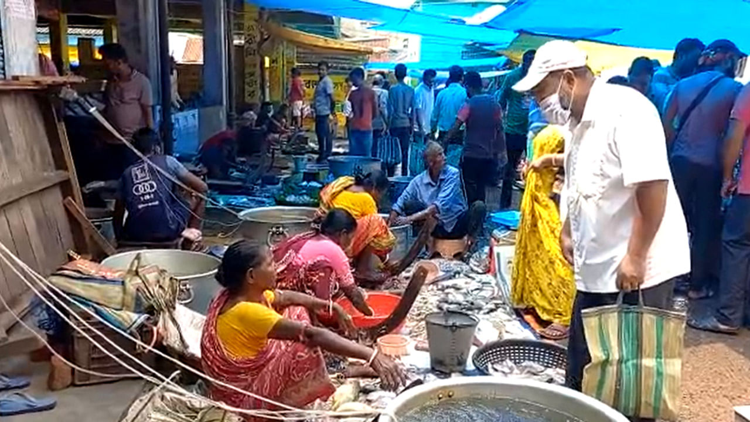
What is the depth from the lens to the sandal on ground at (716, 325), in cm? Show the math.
Edge pixels: (687, 320), (739, 329)
Physical size across the view ≈ 38.3 cm
Size in pixels = √((739 − 687)² + (329 − 320)²) = 53 px
Focal length ≈ 730 px
Depth = focal length × physical size / size in pixels = 730 × 38.3 / 53 = 527.5 cm
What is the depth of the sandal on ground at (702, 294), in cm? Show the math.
Edge pixels: (687, 295), (713, 291)
Physical size across the view ≈ 21.5 cm
Size in pixels = √((713 − 687)² + (295 − 291)²) = 26 px
Depth = focal length × physical size / size in pixels = 730 × 21.5 / 26 = 603.7 cm
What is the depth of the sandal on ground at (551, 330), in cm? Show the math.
Edge pixels: (539, 330), (567, 336)
Physical size across the view ≈ 19.7 cm
Size in pixels = √((567 − 539)² + (336 − 330)²) = 29 px
Depth = focal length × physical size / size in pixels = 730 × 19.7 / 29 = 495.9 cm
